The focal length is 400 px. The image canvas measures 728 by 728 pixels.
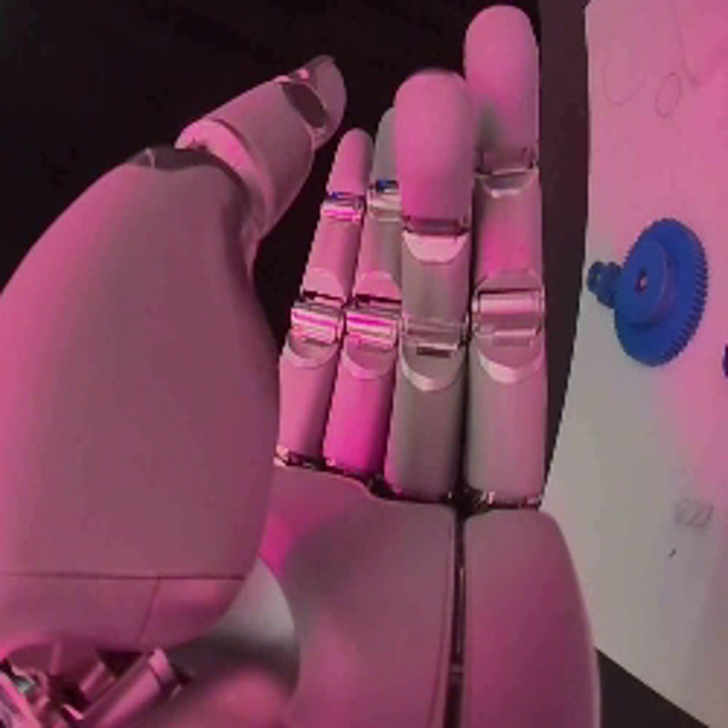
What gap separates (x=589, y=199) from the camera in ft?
0.933

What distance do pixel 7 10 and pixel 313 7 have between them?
727 millimetres

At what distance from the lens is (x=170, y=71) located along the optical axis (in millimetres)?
554

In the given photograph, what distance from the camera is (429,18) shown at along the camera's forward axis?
0.633m

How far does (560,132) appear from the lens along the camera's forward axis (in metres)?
0.337

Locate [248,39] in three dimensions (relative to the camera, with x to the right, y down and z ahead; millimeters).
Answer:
(-184, -454, 578)

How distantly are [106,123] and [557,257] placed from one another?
0.692m

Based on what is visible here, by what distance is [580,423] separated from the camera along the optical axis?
262 millimetres

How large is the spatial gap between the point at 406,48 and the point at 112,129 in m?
0.546

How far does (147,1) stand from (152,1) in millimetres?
14

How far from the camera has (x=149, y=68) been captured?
1.794 feet

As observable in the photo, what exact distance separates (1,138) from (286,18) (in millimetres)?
605

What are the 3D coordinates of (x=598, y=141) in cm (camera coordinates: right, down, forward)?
(19.5, -12.4, 27.8)

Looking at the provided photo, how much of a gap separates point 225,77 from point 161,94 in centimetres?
11.9

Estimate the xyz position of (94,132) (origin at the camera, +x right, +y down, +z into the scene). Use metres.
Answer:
(-0.461, -0.311, 0.528)

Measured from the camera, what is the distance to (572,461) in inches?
10.31

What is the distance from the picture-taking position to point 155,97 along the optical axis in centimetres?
54.9

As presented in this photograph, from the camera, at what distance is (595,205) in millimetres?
276
